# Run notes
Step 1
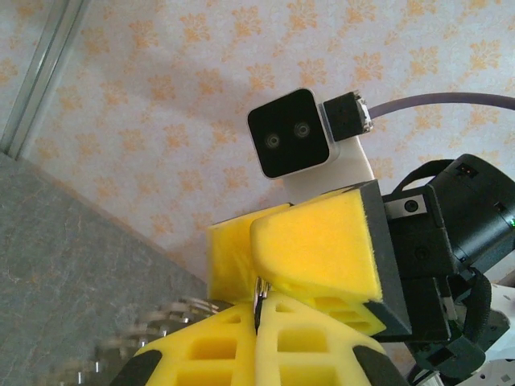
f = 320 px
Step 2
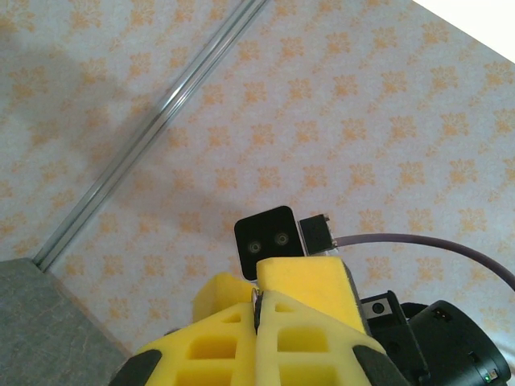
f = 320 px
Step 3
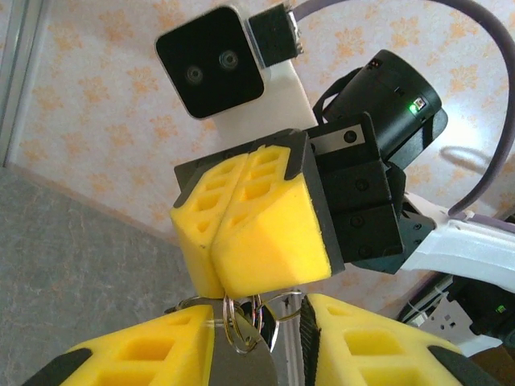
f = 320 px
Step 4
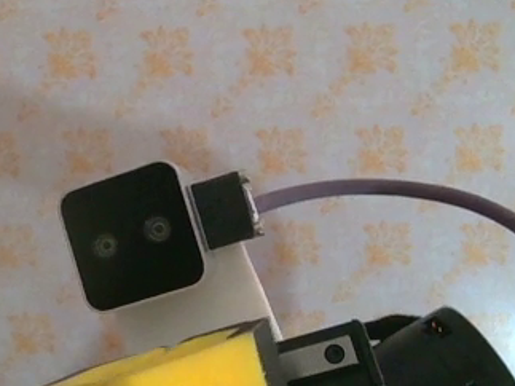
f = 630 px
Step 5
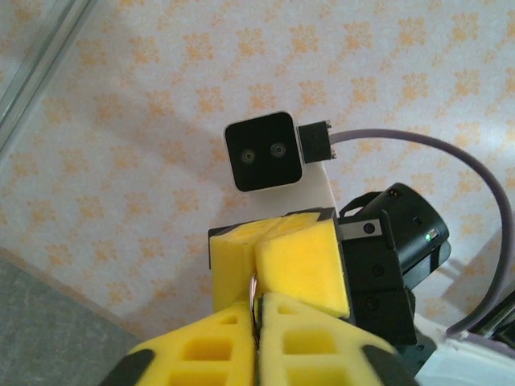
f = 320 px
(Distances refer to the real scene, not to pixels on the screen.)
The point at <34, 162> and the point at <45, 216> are 107 mm apart.
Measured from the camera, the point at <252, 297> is 90 mm away.
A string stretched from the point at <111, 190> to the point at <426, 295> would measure 699 mm.
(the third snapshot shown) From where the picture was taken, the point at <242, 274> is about 84 mm away.
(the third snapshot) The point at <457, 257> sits 284 mm from the camera.
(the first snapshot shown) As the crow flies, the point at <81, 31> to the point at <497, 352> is 734 mm.
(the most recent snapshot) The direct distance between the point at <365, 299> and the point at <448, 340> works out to 204 mm.
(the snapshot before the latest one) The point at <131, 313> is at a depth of 205 mm.
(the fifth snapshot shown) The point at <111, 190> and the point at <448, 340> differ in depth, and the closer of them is the point at <448, 340>.
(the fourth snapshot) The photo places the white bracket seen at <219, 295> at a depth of 203 mm.
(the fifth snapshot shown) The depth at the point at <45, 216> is 620 mm.
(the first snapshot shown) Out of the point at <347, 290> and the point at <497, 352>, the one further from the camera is the point at <497, 352>.
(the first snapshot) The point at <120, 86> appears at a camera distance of 601 mm.
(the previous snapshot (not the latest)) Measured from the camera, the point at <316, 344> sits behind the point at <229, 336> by 60 mm.
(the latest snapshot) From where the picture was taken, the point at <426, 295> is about 690 mm away.
